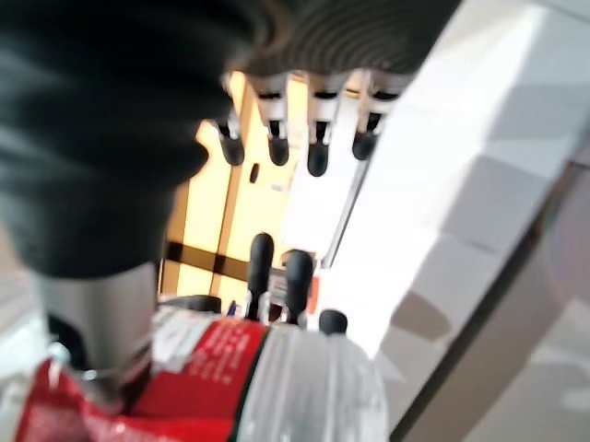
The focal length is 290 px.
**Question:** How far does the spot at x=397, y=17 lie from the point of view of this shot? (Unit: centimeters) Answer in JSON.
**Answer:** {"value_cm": 6.6}

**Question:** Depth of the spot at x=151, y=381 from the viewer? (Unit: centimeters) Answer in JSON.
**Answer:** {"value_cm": 8.5}

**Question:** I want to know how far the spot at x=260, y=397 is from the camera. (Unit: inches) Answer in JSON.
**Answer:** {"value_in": 3.3}

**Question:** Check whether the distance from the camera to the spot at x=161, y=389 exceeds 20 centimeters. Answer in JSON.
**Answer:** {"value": false}

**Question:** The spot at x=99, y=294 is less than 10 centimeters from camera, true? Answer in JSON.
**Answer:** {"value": true}

